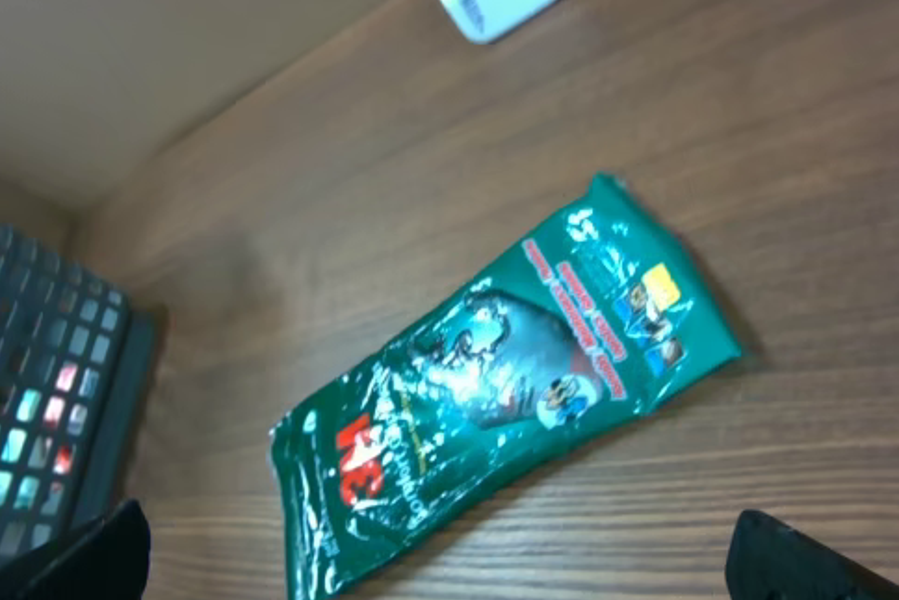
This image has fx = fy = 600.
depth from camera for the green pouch 31.6 centimetres
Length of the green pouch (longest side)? 28.8 centimetres
